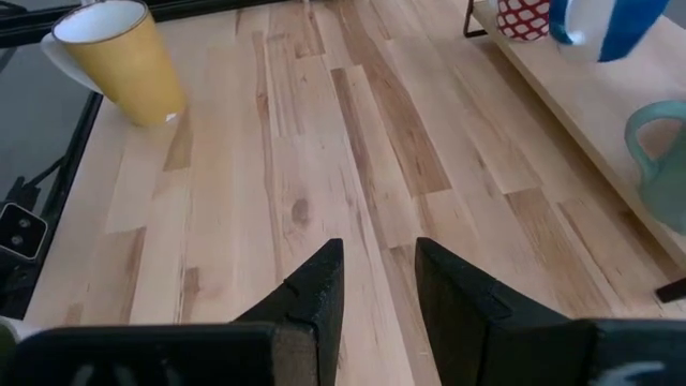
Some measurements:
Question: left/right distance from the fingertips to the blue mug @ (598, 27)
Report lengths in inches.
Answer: right by 7.7

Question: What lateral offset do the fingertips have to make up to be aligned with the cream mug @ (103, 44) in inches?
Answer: left by 10.0

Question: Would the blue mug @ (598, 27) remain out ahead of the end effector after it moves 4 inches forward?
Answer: Yes.

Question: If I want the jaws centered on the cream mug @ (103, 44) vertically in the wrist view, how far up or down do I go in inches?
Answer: up by 2.9

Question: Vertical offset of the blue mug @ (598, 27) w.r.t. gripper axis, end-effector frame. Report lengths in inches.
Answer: up by 3.3

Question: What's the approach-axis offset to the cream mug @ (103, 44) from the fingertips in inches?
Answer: 10.8

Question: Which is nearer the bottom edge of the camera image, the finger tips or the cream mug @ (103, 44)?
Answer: The finger tips.

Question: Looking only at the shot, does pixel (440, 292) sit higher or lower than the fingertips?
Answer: Lower.

